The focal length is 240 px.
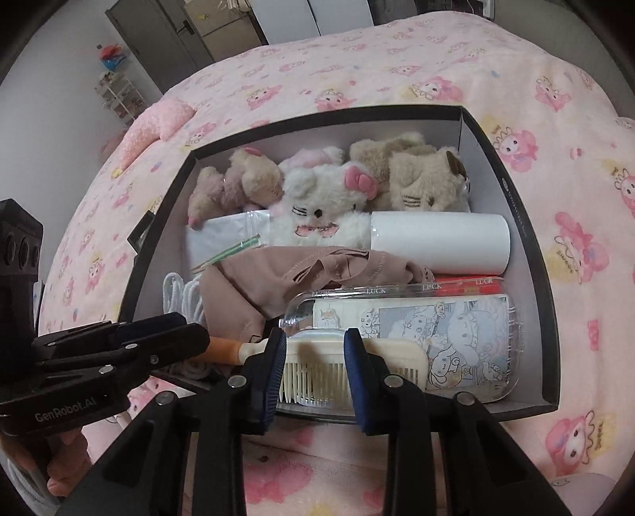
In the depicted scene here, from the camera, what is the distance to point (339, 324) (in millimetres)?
142

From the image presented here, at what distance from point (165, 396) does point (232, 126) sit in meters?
0.508

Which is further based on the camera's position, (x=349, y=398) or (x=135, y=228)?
(x=135, y=228)

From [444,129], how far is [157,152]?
2.167ft

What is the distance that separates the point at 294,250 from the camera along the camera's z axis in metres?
0.169

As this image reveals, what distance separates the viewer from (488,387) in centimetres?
10.4

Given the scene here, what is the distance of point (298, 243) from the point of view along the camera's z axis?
177 millimetres

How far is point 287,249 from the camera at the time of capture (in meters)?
0.171

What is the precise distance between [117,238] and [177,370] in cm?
41.9

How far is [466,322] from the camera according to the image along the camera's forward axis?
120mm

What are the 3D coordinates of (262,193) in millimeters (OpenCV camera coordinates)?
(-47, -72, 215)

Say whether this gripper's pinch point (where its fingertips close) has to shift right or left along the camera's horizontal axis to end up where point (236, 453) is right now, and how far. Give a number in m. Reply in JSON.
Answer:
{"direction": "left", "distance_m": 0.022}

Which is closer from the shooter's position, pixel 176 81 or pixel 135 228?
pixel 135 228

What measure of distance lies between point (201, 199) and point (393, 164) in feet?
0.567

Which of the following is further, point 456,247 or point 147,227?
point 147,227

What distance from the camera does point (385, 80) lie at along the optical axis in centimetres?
35.5

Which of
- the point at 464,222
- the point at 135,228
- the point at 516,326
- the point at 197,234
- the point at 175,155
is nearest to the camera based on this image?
the point at 516,326

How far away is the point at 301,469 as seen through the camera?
14.1 cm

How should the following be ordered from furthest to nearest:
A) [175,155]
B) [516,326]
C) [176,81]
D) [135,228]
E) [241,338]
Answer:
[176,81]
[175,155]
[135,228]
[241,338]
[516,326]

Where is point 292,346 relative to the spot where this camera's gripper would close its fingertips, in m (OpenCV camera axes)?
(-0.014, 0.008, 0.012)

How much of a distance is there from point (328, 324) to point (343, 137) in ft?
0.576

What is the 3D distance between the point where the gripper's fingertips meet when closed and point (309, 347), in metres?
0.013

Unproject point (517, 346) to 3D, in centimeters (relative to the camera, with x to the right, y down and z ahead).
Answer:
(12.4, 4.6, 10.6)

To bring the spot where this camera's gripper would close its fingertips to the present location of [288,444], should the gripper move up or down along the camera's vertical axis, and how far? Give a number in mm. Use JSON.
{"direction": "down", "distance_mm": 104}

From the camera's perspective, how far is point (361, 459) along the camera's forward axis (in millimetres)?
142

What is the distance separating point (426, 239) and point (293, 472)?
19.3 cm

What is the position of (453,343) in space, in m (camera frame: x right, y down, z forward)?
(0.080, 0.041, 0.120)
